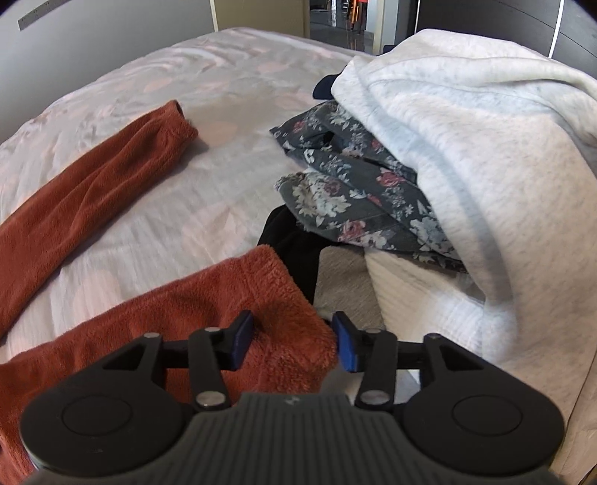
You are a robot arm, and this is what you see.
Tell which is farther away: pixel column 266, row 108 or pixel column 471, row 130.
Answer: Pixel column 266, row 108
Tell which is farther away: pixel column 458, row 282 or pixel column 314, row 96.
Answer: Pixel column 314, row 96
Tell which is farther away: pixel column 337, row 48 or pixel column 257, row 113.
Answer: Pixel column 337, row 48
Distance of pixel column 433, row 182 from the lens in centimeters?
Answer: Roughly 15.0 cm
Distance, pixel column 266, row 108 to pixel column 471, row 130 in centimeters?
Answer: Roughly 34.5 cm
Estimate the distance that separates pixel column 337, row 48 and pixel column 314, row 96. Answer in centimeters.
Answer: Roughly 43.3 cm
How far is pixel column 257, row 113 from pixel column 433, row 182 in centimeters?
Answer: Roughly 32.9 cm
